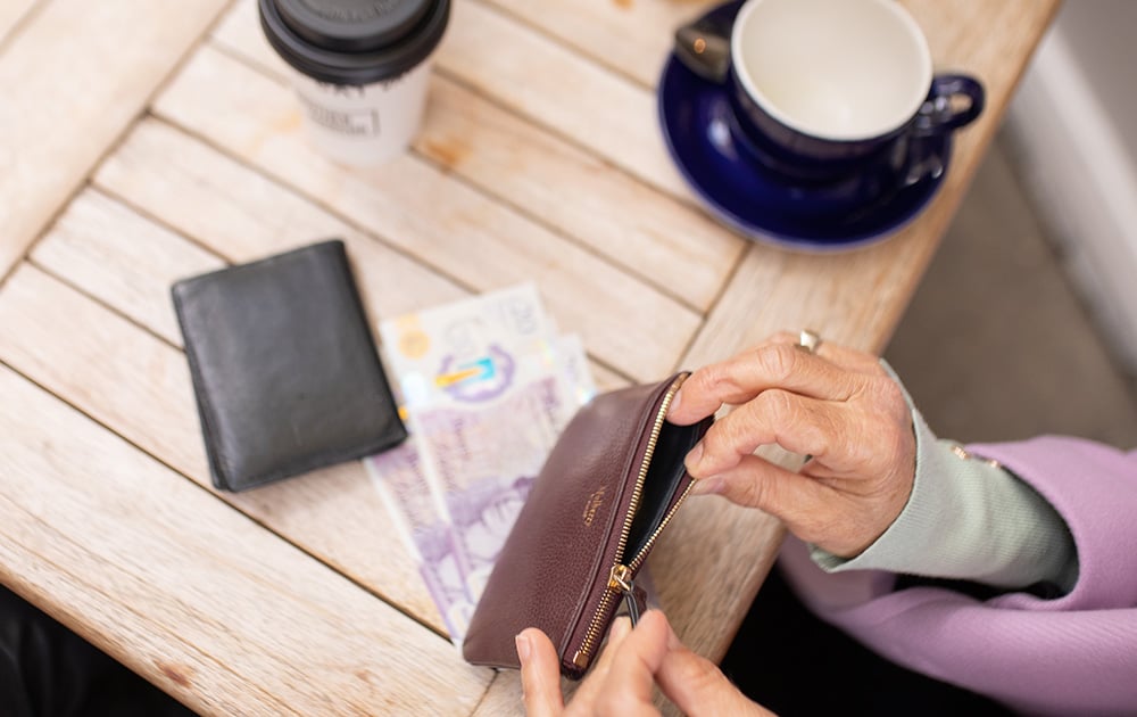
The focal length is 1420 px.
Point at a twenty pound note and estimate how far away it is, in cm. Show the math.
Position in the image: (472, 433)
Endpoints: (451, 637), (509, 289)
Apparent size = √((509 - 451)² + (637 - 289)²) = 353 px
True size ≈ 15.0 cm
Depth = focal length · true size / apparent size = 1420 · 15.0 / 353 = 60.3 cm
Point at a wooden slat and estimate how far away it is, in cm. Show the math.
Position in the image: (433, 220)
Endpoints: (174, 83), (679, 347)
Apparent size = √((679 - 174)² + (347 - 83)²) = 570 px
True size ≈ 25.2 cm
Depth = focal length · true size / apparent size = 1420 · 25.2 / 570 = 62.8 cm
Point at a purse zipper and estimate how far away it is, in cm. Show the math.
Position in the image: (620, 568)
Endpoints: (583, 668), (686, 375)
Apparent size = √((686 - 583)² + (668 - 375)²) = 311 px
True size ≈ 11.1 cm
Depth = focal length · true size / apparent size = 1420 · 11.1 / 311 = 50.7 cm
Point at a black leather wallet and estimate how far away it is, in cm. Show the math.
Position in the image: (283, 368)
Endpoints: (256, 263), (313, 468)
Apparent size = √((313 - 256)² + (468 - 263)²) = 213 px
True size ≈ 8.8 cm
Depth = focal length · true size / apparent size = 1420 · 8.8 / 213 = 58.7 cm
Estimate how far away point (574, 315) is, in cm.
61.9
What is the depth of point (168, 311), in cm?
59.8
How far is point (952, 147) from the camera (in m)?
0.645
